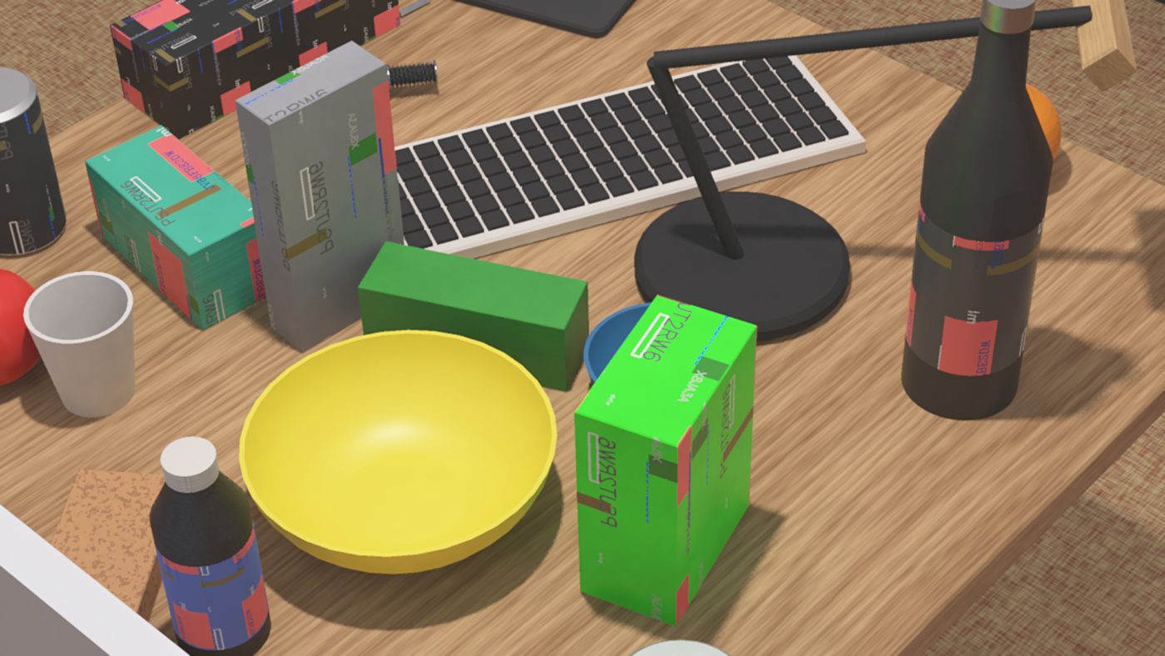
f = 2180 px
What distance is the block at column 480, row 307 from the camera at? Answer: 4.6 feet
In this picture, how far from the camera is the keyboard at column 614, row 156? Answer: 5.2 feet
From the camera, how far is the spot at column 394, row 648? Answer: 4.2 feet
Which one is closer to the lens, the spot at column 1000, row 635 or the cup at column 90, row 361, in this image? Answer: the cup at column 90, row 361
If you measured from the camera, would the spot at column 566, row 108 or the bottle at column 979, row 231 be closer? Answer: the bottle at column 979, row 231
